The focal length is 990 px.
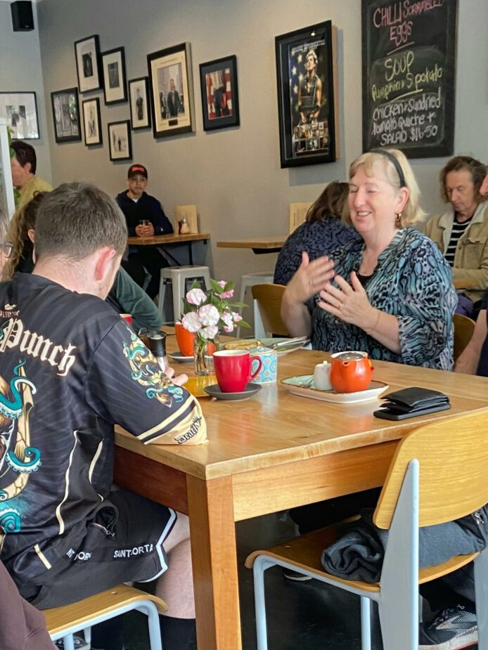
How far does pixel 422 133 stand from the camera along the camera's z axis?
5.87 metres

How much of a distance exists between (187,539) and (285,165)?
203 inches

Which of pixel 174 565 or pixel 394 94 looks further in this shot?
pixel 394 94

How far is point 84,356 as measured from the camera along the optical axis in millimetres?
1862

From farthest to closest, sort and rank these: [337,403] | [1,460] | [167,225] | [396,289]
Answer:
1. [167,225]
2. [396,289]
3. [337,403]
4. [1,460]

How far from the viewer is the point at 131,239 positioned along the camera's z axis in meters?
7.78

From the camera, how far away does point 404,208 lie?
304cm

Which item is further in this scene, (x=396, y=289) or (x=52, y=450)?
(x=396, y=289)

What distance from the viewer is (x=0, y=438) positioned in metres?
1.86

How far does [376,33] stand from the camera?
20.2ft

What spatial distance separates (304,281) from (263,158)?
4392mm

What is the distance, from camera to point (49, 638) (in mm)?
1766

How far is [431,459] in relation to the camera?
189cm

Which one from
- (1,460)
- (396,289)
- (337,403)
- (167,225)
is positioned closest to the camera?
(1,460)

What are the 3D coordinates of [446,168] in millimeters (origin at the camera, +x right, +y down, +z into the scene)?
(1036, -792, 5344)

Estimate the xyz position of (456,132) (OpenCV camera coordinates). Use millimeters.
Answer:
(1146, -1030, 5673)

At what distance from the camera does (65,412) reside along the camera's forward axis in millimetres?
1865

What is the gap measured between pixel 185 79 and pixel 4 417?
6.39 metres

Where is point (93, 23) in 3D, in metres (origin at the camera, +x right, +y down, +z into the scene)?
(-1.32, -2.57, 8.86)

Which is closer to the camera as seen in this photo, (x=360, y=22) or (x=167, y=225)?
(x=360, y=22)

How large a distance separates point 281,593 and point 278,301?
1.27 metres

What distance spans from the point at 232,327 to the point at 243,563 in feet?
3.44

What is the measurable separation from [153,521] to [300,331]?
1230 mm
